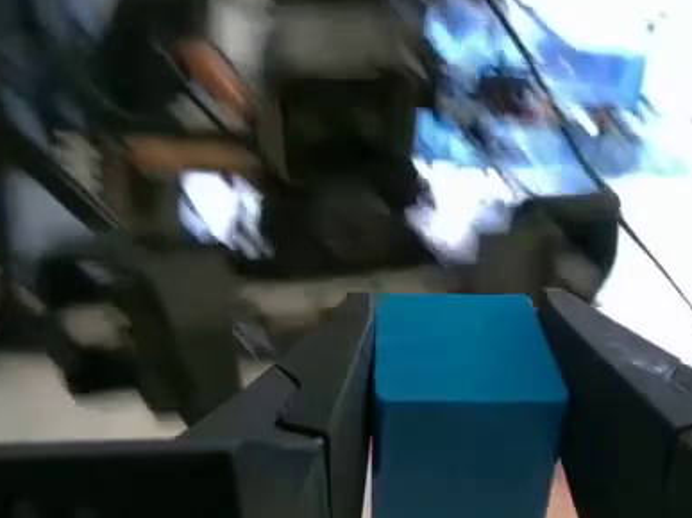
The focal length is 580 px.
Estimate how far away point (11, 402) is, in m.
0.50
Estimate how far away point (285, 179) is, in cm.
20.0
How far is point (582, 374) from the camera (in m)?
0.09
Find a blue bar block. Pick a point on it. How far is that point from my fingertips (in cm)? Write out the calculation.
Where the fingertips would meet: at (470, 321), depth ≈ 10.9 cm
Blue bar block: at (472, 395), depth ≈ 8.8 cm
Forward = object depth - fingertip depth = 8.8 - 10.9 = -2.1 cm
Right of the fingertips ≈ -0.2 cm
Down from the fingertips ≈ 0.8 cm
Straight-line distance = √(forward² + right² + down²) = √((-2.1)² + (-0.2)² + 0.8²) = 2.3 cm
